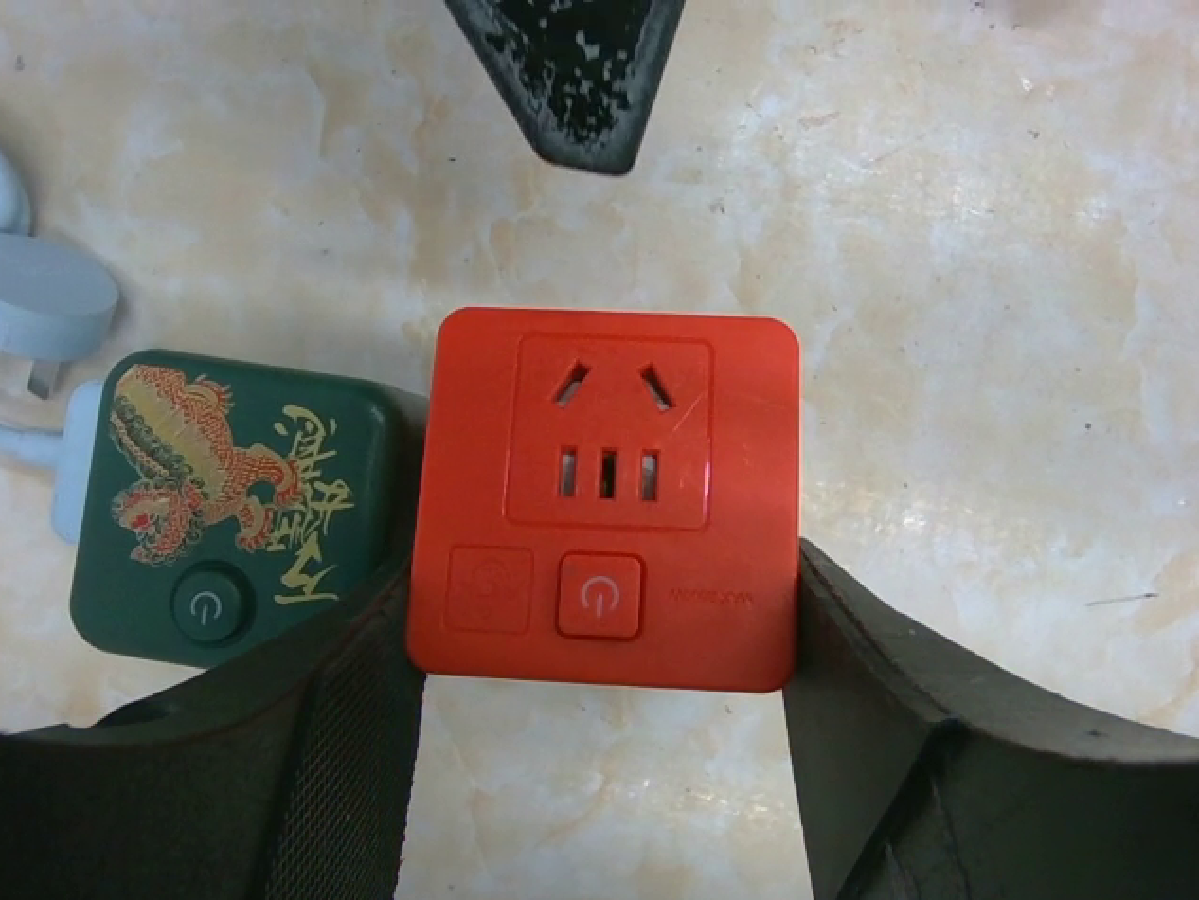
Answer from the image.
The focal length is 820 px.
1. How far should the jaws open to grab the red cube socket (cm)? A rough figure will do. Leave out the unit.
6
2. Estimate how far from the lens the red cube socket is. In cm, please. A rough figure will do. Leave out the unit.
12
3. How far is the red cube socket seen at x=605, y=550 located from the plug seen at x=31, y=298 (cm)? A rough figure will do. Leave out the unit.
18
